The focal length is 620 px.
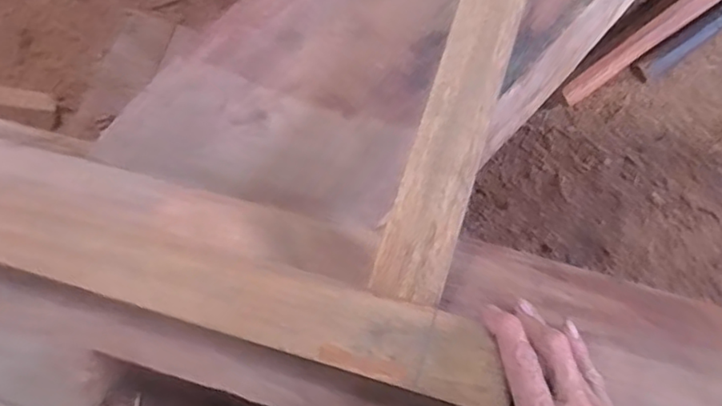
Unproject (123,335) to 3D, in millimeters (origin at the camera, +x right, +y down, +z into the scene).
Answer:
(-166, 94, 458)

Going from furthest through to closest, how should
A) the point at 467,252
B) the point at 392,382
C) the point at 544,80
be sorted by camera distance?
the point at 544,80 → the point at 467,252 → the point at 392,382

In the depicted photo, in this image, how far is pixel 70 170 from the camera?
1.741 feet

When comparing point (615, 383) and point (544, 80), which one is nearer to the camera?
point (615, 383)

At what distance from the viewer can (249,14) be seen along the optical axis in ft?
1.802

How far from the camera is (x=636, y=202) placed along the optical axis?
0.792m

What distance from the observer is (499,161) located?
32.40 inches

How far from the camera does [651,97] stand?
81.4 centimetres

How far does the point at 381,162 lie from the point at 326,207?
0.058 meters

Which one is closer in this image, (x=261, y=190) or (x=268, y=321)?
(x=268, y=321)

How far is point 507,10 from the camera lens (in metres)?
0.477

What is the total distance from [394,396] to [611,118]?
22.26 inches

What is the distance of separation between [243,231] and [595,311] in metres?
0.274

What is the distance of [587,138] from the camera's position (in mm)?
819

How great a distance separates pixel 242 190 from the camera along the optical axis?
0.523m

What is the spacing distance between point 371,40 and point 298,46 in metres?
0.062

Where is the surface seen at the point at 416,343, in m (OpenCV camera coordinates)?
(0.037, 0.093, 0.411)

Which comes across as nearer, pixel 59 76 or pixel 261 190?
pixel 261 190

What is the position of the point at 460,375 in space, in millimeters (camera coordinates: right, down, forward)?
(65, 112, 401)

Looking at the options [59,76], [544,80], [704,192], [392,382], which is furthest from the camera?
[59,76]

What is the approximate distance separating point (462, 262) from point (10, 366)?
0.345 m

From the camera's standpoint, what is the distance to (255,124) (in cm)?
52.4

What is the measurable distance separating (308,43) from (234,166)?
0.400 ft
